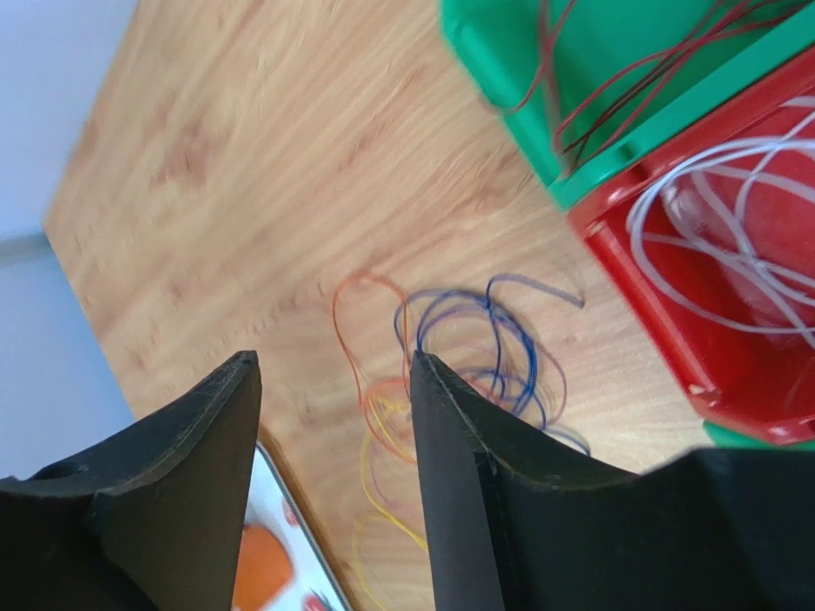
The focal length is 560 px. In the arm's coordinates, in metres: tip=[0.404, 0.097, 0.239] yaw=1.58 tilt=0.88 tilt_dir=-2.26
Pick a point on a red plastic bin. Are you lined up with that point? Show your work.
Red plastic bin: at (786, 393)
Where the gripper would land if lowered straight down: (584, 234)
Offset right in the image ≈ 0.092 m
Offset up in the image ≈ -0.049 m
Image right, in the arm's axes = (cos(yaw), sin(yaw)) = (cos(1.58), sin(1.58)) = (-0.009, 1.000)
Image up, in the arm's axes = (-sin(yaw), cos(yaw)) = (-1.000, -0.009)
Move = offset right × image right + offset up × image up = 0.092 × (-0.009, 1.000) + (-0.049) × (-1.000, -0.009) = (0.048, 0.092) m
Goal = tip + move = (0.404, 0.097) + (0.048, 0.092) = (0.452, 0.189) m
Distance to move = √(0.048² + 0.092²) = 0.104 m
Lined up (within 0.02 m)? 0.104 ≥ 0.02, so no
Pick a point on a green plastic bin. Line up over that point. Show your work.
Green plastic bin: at (628, 21)
Where the gripper would land if lowered straight down: (584, 234)
Offset right in the image ≈ -0.007 m (measured in the arm's xy plane; from this camera angle, the point appears right of the landing spot)
Offset up in the image ≈ 0.097 m
Image right, in the arm's axes = (cos(yaw), sin(yaw)) = (cos(1.58), sin(1.58)) = (-0.009, 1.000)
Image up, in the arm's axes = (-sin(yaw), cos(yaw)) = (-1.000, -0.009)
Move = offset right × image right + offset up × image up = -0.007 × (-0.009, 1.000) + 0.097 × (-1.000, -0.009) = (-0.097, -0.008) m
Goal = tip + move = (0.404, 0.097) + (-0.097, -0.008) = (0.307, 0.089) m
Distance to move = √((-0.097)² + (-0.008)²) = 0.097 m
Lined up already (within 0.02 m)? 0.097 ≥ 0.02, so no
